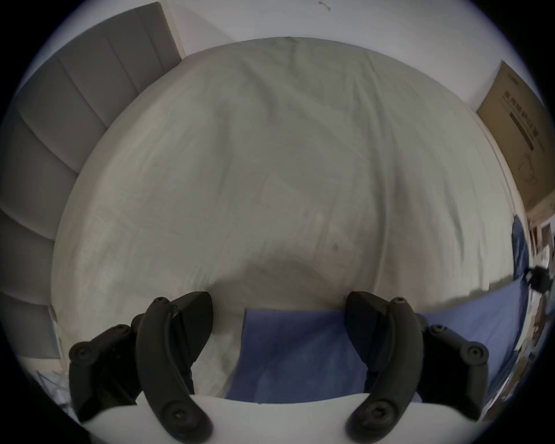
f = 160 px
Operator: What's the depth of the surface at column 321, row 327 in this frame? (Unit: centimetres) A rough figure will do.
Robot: Approximately 8 centimeters.
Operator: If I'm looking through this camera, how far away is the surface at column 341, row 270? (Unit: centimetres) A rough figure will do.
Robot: I'd estimate 9 centimeters.
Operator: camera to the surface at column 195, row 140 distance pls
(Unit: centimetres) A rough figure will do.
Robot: Roughly 14 centimeters from the viewpoint.
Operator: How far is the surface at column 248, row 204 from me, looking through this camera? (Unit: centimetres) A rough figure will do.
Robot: Roughly 11 centimeters from the viewpoint.
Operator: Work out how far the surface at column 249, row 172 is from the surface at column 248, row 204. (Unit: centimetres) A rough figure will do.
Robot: I'd say 3 centimeters.
